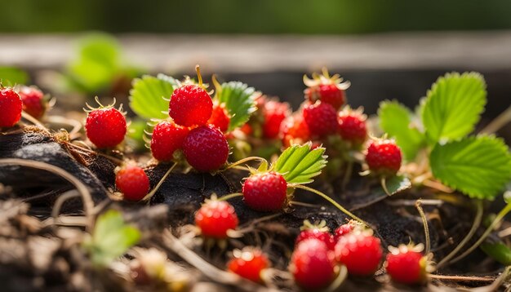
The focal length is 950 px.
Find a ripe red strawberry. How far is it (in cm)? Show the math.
Position in the image: (359, 253)
Edge pixels: (339, 237), (377, 267)
Span in the image = √((377 - 339)² + (267 - 237)²) = 48 px
Actual span ≈ 1.2 cm
Depth = focal length · actual span / span in the image = 950 · 1.2 / 48 = 23.8 cm
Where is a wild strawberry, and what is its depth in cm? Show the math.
Position in the image: (105, 126)
Edge pixels: (96, 99), (114, 146)
Span in the image = √((114 - 96)² + (146 - 99)²) = 50 px
Actual span ≈ 1.4 cm
Depth = focal length · actual span / span in the image = 950 · 1.4 / 50 = 26.6 cm
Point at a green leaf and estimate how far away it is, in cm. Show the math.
Position in the image: (454, 106)
Edge pixels: (429, 141), (477, 73)
Span in the image = √((477 - 429)² + (141 - 73)²) = 83 px
Actual span ≈ 2.7 cm
Depth = focal length · actual span / span in the image = 950 · 2.7 / 83 = 30.9 cm
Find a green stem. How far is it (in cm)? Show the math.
Position in the image: (331, 201)
Edge pixels: (290, 183), (370, 225)
Span in the image = √((370 - 290)² + (225 - 183)²) = 90 px
Actual span ≈ 2.5 cm
Depth = focal length · actual span / span in the image = 950 · 2.5 / 90 = 26.4 cm
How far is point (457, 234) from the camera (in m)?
0.292
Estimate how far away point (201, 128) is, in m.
0.260
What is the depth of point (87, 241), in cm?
21.9
